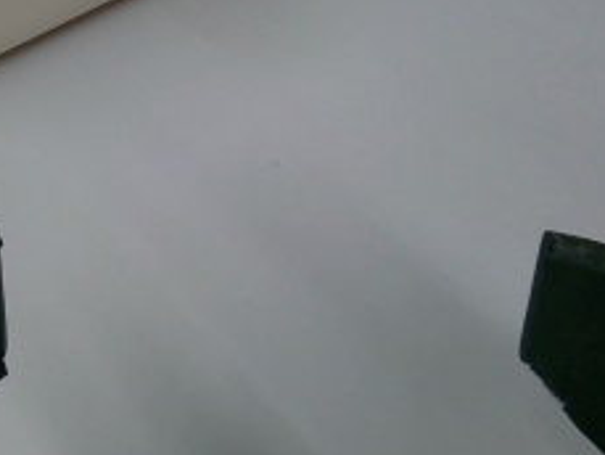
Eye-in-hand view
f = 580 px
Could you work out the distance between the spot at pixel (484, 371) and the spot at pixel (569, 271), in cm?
Roughly 9 centimeters.
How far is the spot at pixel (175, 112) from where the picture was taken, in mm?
It's 228 millimeters away.
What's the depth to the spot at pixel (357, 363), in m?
0.17 meters, roughly.
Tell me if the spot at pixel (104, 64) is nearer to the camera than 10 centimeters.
no
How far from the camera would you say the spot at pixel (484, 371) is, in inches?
The camera is 7 inches from the spot at pixel (484, 371).
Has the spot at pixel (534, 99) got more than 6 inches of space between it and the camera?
yes
